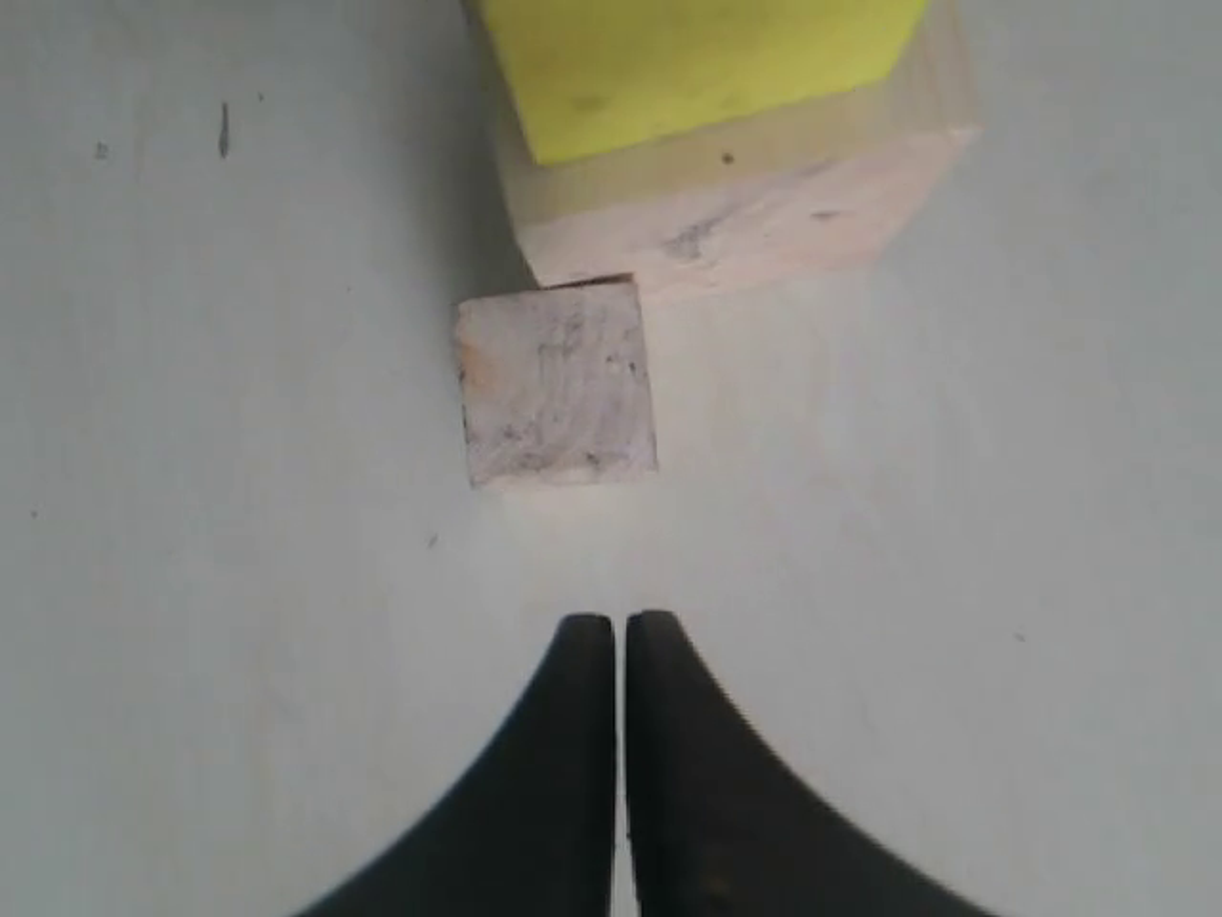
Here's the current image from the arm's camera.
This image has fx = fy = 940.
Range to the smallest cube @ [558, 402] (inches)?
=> ~7.5 inches
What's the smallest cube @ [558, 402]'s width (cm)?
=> ~3.8 centimetres
